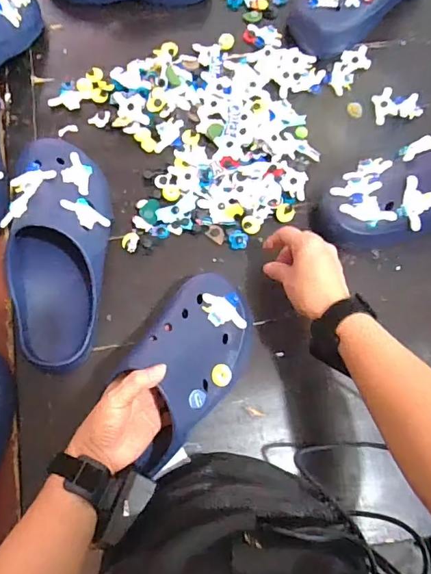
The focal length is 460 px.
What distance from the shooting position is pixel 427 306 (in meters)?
0.609

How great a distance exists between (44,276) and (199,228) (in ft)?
0.700

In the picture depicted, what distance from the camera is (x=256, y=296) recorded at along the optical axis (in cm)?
61.6

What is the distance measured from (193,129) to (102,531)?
528mm

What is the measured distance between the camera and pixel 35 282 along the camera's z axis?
555mm

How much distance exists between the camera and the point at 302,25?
27.63 inches

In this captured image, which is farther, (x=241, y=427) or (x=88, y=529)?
(x=241, y=427)

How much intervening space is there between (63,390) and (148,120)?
394mm

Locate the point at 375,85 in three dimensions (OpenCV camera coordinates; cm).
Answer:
(23.4, -29.7, 71.4)

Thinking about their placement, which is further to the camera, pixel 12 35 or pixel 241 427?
pixel 12 35

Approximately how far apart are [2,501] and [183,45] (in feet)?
2.250

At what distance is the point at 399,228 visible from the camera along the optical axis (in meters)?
0.584

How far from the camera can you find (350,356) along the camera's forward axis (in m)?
0.435

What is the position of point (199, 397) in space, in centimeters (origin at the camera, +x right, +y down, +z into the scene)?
(-1.8, 11.9, 48.8)

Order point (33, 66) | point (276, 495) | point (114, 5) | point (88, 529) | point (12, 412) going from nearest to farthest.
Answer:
point (88, 529), point (276, 495), point (12, 412), point (33, 66), point (114, 5)

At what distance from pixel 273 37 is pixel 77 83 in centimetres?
30.9

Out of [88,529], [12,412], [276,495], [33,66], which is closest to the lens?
[88,529]

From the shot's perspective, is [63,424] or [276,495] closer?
[276,495]

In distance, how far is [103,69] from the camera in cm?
68.3

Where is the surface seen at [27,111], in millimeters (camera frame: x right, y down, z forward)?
(-283, -263, 672)

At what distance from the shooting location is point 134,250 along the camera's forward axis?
60.5 centimetres

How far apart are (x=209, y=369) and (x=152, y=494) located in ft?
0.477

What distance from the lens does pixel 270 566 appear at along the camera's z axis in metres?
0.337
